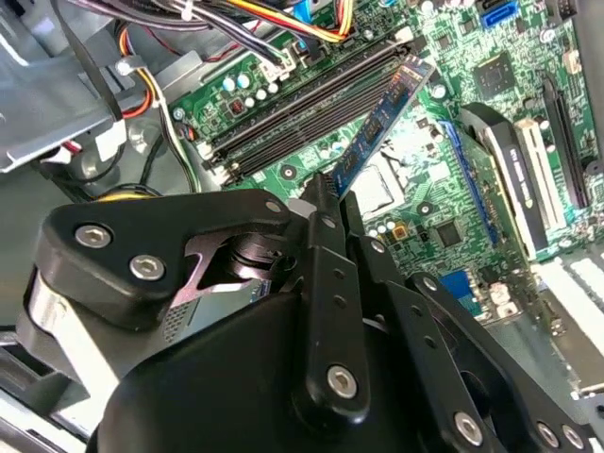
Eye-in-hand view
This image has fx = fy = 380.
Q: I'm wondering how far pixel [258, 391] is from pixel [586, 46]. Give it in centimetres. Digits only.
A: 26.7
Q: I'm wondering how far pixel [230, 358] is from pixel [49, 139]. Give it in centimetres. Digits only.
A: 13.3
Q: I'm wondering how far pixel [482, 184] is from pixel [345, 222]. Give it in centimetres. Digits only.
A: 13.1
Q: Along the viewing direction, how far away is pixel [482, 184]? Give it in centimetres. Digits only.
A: 23.1
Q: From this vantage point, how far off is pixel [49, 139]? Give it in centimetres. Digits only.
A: 14.9
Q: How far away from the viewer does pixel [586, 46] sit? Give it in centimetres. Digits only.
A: 21.7
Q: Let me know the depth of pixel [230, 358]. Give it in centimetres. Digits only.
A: 6.8
